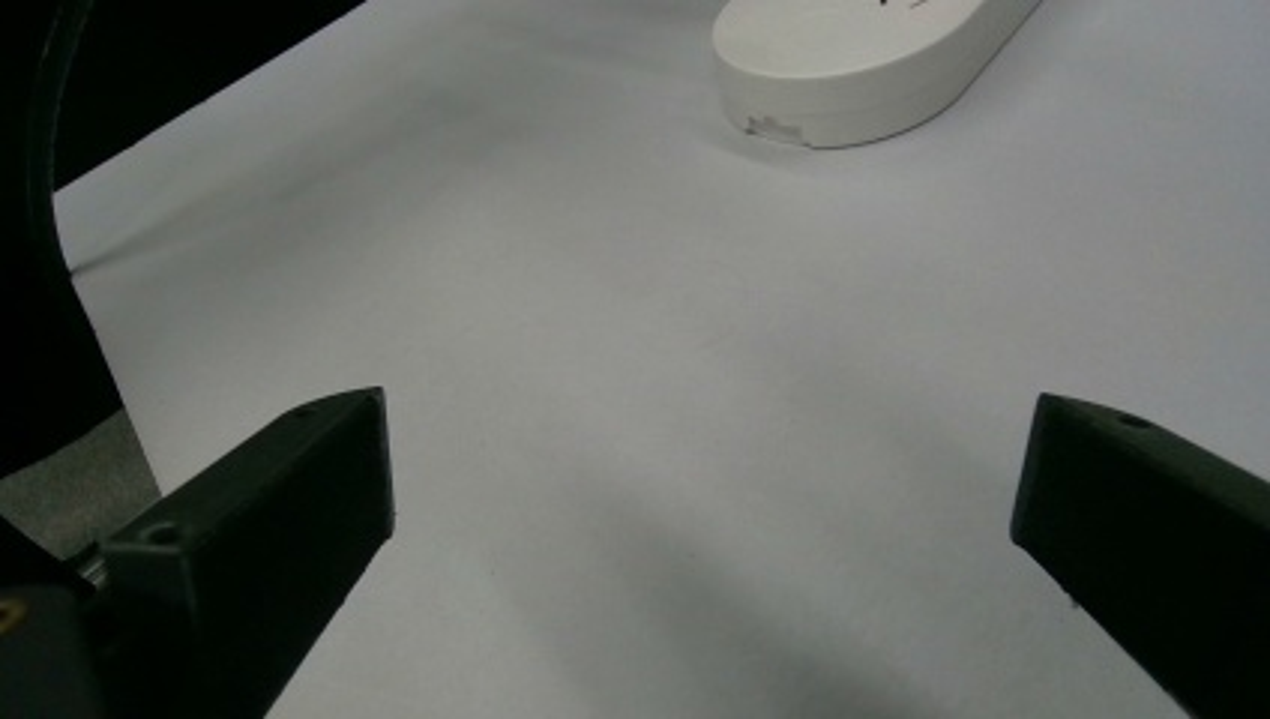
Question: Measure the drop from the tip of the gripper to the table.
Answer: 0.067 meters

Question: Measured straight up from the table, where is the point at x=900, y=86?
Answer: 0.020 meters

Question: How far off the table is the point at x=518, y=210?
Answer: 0.000 meters

